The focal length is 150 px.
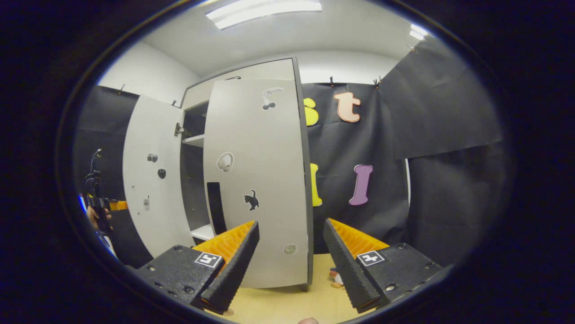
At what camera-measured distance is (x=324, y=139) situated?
2.934 feet

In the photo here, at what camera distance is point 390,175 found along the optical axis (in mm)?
775

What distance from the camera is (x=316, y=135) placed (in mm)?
903

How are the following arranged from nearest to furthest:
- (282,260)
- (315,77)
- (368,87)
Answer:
(282,260)
(368,87)
(315,77)

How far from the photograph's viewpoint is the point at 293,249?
37.1 centimetres

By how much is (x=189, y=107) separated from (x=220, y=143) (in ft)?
1.09

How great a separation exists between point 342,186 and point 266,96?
2.402 feet

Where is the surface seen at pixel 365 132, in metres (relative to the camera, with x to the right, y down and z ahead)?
(0.522, -0.241, 0.836)

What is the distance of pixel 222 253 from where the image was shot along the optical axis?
7.8 centimetres

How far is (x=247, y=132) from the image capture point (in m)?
0.38

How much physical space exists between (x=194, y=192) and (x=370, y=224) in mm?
1074

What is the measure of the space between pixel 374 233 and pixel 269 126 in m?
1.03

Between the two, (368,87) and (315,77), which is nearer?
(368,87)

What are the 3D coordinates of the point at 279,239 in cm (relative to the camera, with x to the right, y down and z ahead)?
(-2.6, 25.4, 37.4)

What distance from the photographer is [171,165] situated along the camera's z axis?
1.355 ft

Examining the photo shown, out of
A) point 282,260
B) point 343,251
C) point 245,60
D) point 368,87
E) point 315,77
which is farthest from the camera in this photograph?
point 245,60

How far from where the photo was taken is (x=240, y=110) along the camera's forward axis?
0.38 m

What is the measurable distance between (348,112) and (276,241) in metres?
0.96

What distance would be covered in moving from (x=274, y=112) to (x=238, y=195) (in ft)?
0.94

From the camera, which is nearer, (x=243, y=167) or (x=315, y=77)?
(x=243, y=167)

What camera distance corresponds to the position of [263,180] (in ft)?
1.25

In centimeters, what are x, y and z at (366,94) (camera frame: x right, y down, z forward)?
(60.7, -60.6, 85.4)
